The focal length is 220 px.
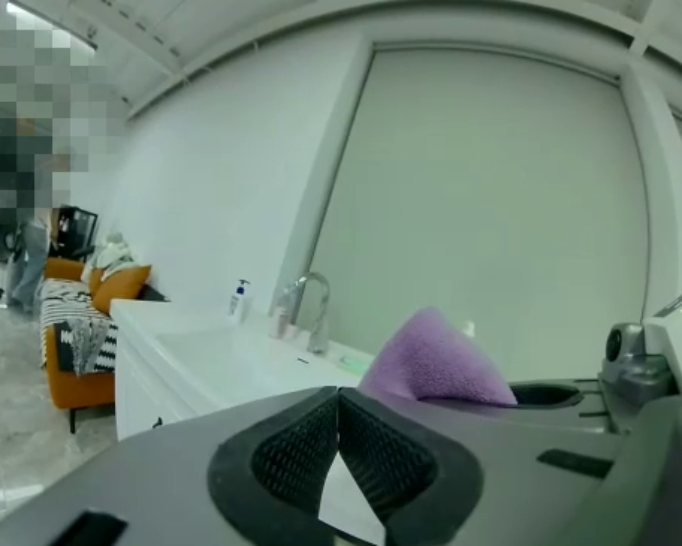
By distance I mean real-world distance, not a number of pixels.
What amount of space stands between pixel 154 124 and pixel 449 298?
10.794 feet

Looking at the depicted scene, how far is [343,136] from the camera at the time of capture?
1.059 meters

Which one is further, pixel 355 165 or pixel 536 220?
pixel 355 165

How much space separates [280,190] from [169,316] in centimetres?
67.4

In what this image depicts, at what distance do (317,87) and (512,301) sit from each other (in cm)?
135.0

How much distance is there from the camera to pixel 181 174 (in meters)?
1.337

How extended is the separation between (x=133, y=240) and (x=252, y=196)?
1.410 m

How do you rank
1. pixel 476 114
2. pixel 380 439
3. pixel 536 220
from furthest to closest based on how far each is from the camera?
pixel 476 114, pixel 536 220, pixel 380 439

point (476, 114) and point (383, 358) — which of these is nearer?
point (383, 358)

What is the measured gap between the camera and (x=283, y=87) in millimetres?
1103

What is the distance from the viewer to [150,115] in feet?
6.728

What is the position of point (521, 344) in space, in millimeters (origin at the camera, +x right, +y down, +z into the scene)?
(666, 262, 688)

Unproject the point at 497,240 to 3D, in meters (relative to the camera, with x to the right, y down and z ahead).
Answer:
(0.600, -0.128, 0.770)

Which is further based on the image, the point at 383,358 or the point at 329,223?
the point at 329,223

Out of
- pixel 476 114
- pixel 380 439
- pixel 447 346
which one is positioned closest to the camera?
pixel 380 439

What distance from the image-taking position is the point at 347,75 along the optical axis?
96.8 cm

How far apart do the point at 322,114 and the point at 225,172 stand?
0.624m

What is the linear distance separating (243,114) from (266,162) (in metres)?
0.550

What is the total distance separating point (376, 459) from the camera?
2.64 inches

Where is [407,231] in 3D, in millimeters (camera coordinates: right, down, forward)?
(273, -172, 902)

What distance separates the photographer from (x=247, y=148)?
1.100 metres

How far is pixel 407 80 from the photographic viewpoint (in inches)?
39.49

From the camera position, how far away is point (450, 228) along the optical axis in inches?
33.09
